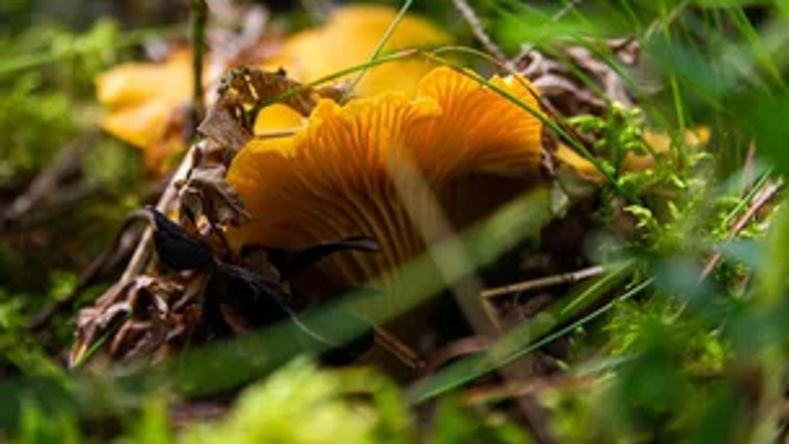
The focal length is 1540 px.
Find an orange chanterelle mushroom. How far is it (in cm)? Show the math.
Location: (299, 55)
Edges: (105, 112), (445, 32)
Span in the image = √((445 - 105)² + (112 - 32)²) = 349 px
Physical span ≈ 6.3 cm
Distance from the camera = focal length · physical span / span in the image = 1540 · 6.3 / 349 = 27.8 cm
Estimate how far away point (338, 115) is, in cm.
20.4
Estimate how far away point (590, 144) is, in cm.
23.8
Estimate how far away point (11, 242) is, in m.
0.283
